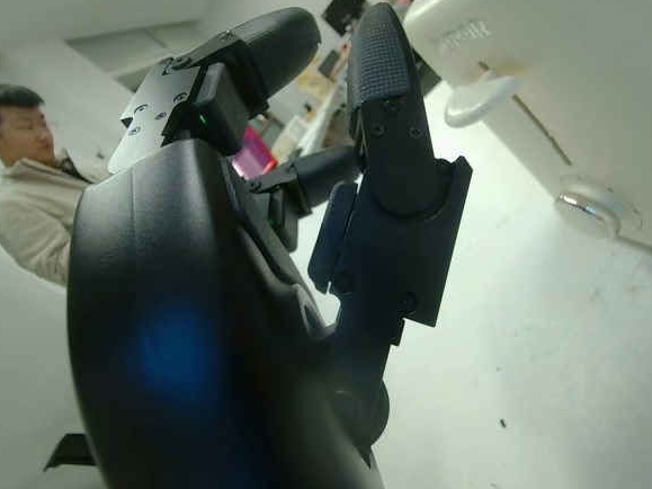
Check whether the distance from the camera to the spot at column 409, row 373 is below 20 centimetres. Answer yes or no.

No.

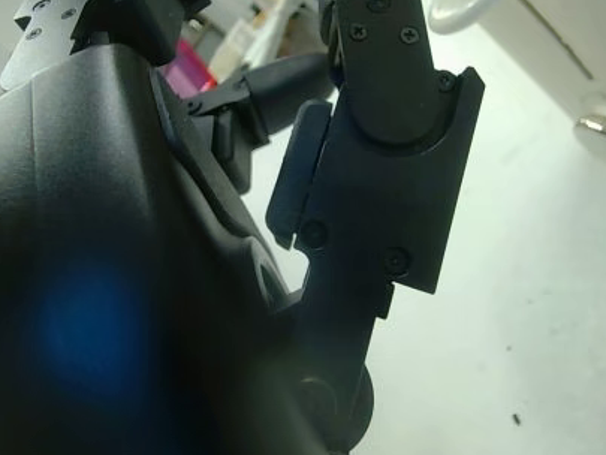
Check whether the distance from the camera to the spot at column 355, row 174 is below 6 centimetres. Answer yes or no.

No.

